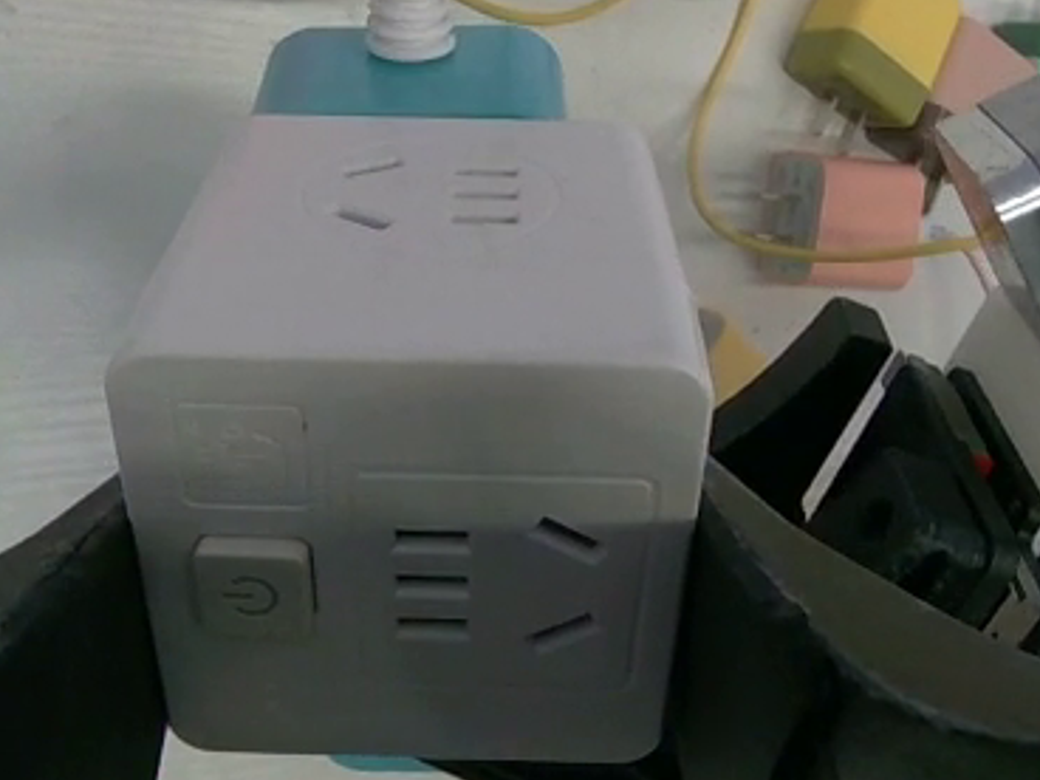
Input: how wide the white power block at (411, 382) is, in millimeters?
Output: About 57 mm, judging by the image.
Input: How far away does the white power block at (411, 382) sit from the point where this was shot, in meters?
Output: The white power block at (411, 382) sits about 0.103 m away.
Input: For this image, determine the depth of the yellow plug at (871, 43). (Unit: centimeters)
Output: I'd say 33.4 cm.
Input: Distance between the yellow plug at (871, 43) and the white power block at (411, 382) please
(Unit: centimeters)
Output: My estimate is 27.3 cm.
